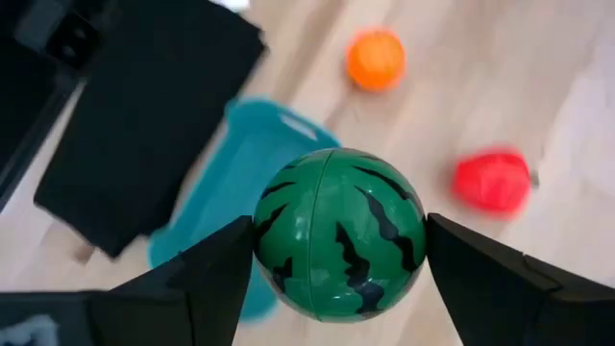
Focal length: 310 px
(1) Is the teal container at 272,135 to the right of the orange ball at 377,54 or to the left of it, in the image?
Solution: Left.
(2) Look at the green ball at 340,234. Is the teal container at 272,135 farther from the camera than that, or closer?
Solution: Farther.
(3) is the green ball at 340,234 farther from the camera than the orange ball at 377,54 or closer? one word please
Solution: Closer.
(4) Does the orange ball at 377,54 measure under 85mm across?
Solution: Yep.
